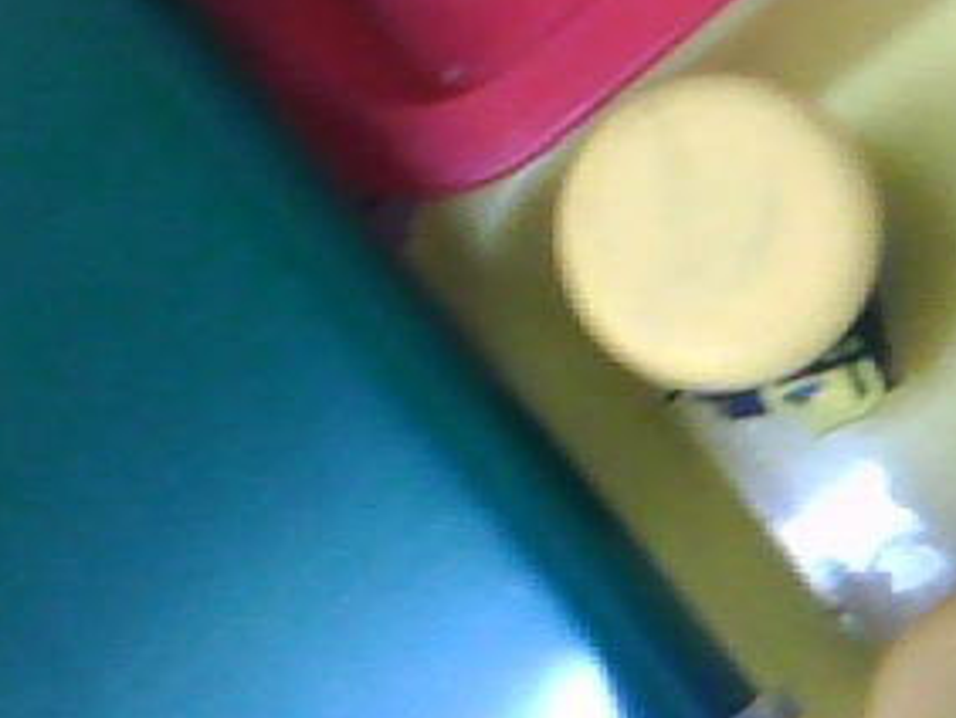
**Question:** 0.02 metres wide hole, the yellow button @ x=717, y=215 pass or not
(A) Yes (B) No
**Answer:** (B) No

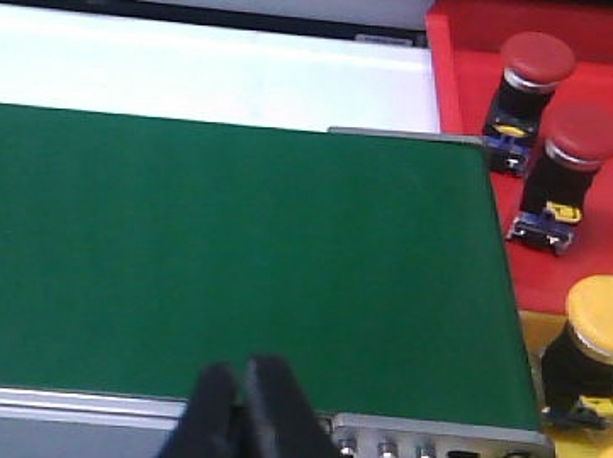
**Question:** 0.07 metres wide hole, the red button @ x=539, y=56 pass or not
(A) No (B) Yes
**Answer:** (B) Yes

